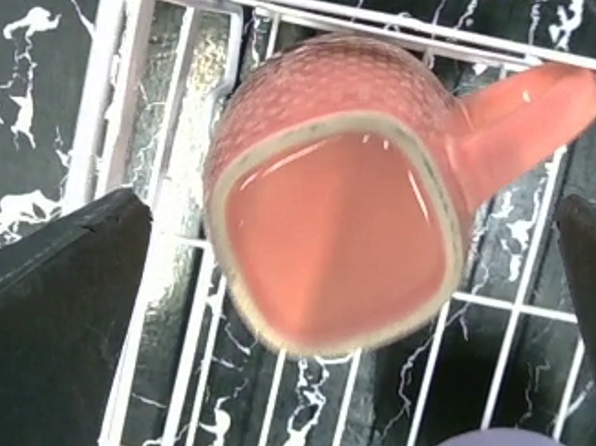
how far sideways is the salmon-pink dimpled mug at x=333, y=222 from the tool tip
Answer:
Left 4 mm.
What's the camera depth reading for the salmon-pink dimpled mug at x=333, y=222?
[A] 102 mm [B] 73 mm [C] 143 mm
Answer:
C
